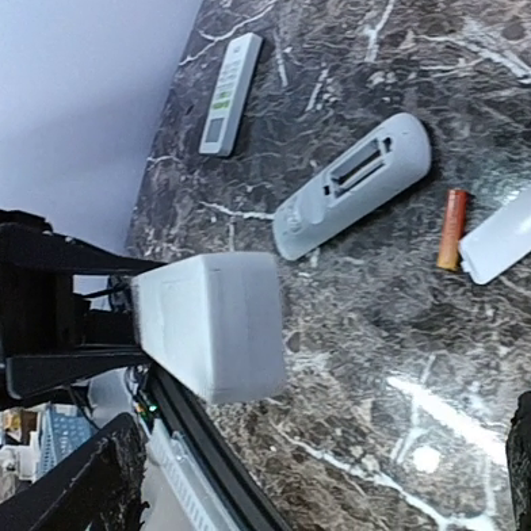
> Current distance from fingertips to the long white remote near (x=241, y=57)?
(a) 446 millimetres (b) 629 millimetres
a
